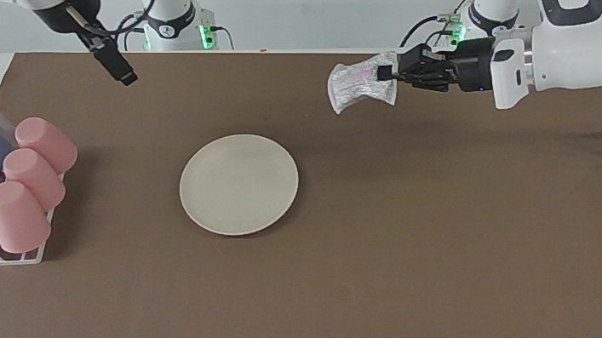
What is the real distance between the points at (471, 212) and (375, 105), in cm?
31.9
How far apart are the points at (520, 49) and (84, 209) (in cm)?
81.5
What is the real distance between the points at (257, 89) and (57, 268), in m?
0.534
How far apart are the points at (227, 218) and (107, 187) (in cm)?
25.2
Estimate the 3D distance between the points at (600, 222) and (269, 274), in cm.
63.2
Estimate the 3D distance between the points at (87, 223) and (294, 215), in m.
0.384
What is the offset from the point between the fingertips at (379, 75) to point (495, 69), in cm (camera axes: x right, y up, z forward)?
12.9, -1.7, -16.6
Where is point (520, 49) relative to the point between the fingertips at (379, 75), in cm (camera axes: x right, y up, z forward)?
16.8, 1.1, -14.7
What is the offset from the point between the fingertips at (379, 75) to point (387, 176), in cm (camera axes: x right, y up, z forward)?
3.6, -16.8, 23.3
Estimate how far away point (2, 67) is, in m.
1.205
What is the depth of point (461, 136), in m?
1.108
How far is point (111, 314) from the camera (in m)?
0.878
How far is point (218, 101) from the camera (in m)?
1.156
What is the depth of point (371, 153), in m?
1.079
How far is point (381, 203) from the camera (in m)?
1.012
